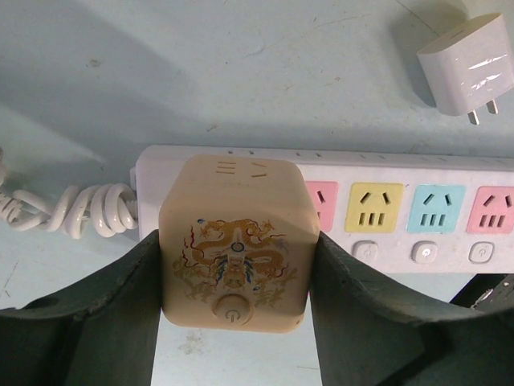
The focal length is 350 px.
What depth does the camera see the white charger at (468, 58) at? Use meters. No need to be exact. around 0.19 m
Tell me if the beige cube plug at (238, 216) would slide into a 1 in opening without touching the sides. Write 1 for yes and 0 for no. 0
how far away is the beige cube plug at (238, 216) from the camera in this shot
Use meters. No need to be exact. around 0.12 m
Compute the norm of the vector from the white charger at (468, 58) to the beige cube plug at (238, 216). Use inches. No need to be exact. around 7 in
